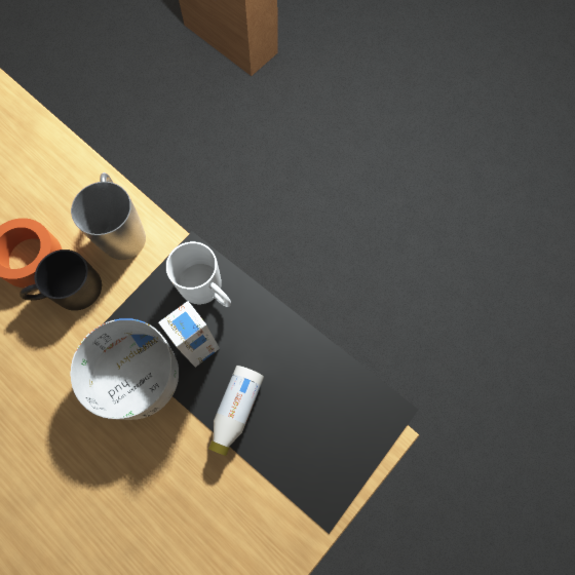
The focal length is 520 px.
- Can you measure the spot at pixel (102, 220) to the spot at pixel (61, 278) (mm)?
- ~123 mm
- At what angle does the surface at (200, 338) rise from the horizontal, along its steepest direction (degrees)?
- ~90 deg
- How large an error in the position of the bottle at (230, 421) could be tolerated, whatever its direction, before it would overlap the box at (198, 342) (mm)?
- ~46 mm
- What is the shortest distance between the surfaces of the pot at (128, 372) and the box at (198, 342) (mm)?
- ~10 mm
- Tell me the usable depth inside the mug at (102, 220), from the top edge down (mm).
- ~119 mm
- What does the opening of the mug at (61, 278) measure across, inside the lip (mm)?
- ~79 mm
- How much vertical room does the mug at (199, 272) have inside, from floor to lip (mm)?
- ~85 mm
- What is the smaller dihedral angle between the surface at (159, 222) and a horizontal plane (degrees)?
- ~0 deg
